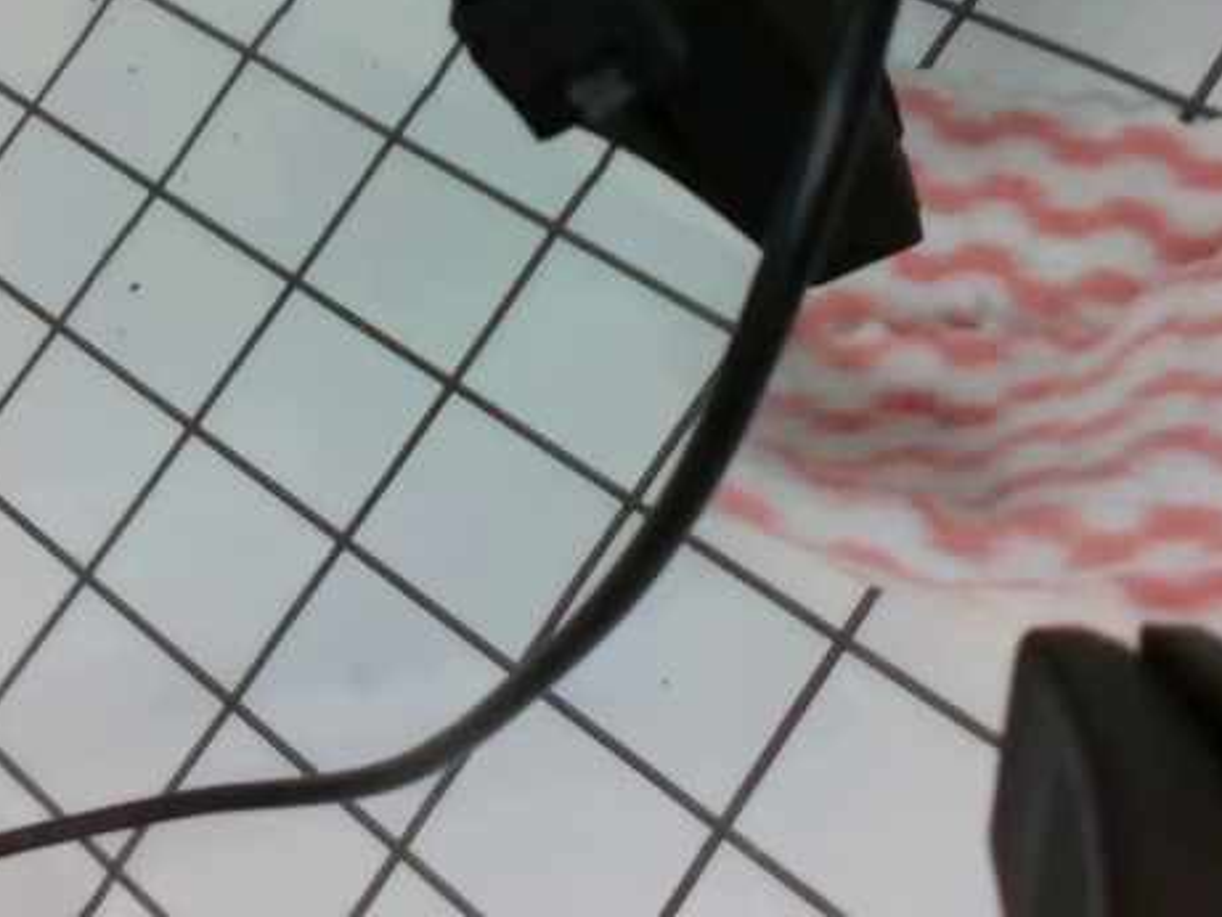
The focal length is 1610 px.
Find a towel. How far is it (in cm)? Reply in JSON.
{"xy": [1074, 398], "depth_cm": 28.0}
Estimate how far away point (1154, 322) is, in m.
0.278
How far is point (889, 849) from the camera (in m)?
0.270
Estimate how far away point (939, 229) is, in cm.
29.9
